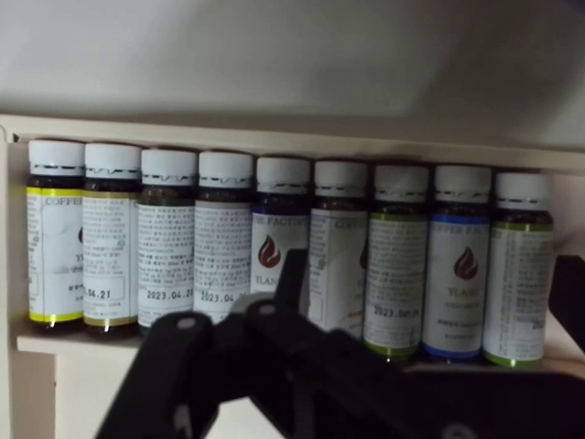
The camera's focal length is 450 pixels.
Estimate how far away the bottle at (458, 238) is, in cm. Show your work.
Actual size ≈ 7.5 cm
Edges: (451, 361), (463, 166)
Apparent size = √((463 - 451)² + (361 - 166)²) = 195 px
Depth = focal length × actual size / apparent size = 450 × 7.5 / 195 = 17.3 cm
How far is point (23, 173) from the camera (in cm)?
18.6
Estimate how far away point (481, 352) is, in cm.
17.9
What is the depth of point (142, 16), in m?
0.20
